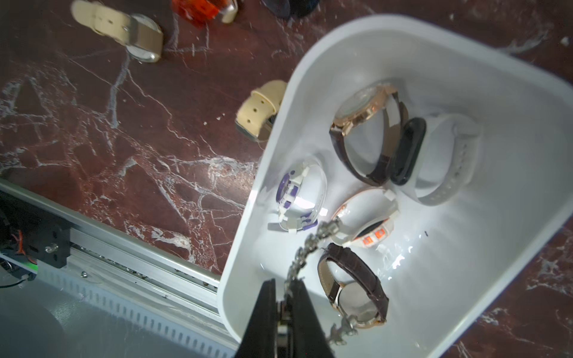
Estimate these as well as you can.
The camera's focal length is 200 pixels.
Prompt: Can you tell how far the brown-strap watch seen at (357, 278) is from the camera? Roughly is fine.
Response: approx. 17 cm

Prompt: Kindly provide the distance between the brown-strap watch seen at (357, 278) and pixel (162, 250). Roughly is fine.
Response: approx. 23 cm

Prompt: Please report the distance between the lens and pixel (226, 158). Roughly is fine.
Response: approx. 20 cm

Prompt: Please identify which of pixel (72, 252) and pixel (469, 187) is nearest the camera.
Response: pixel (469, 187)

Prompt: How far is pixel (162, 250) from me, looking through this camera? Roughly is fine.
Response: approx. 25 cm

Prompt: What is the distance between pixel (257, 197) and pixel (226, 158), measured point to point? Roughly is fine.
Response: approx. 8 cm

Prompt: which is deeper pixel (298, 266) or pixel (397, 118)
Response: pixel (397, 118)

Prompt: What distance is pixel (257, 197) from the camera at? Roughly is fine.
Response: approx. 14 cm

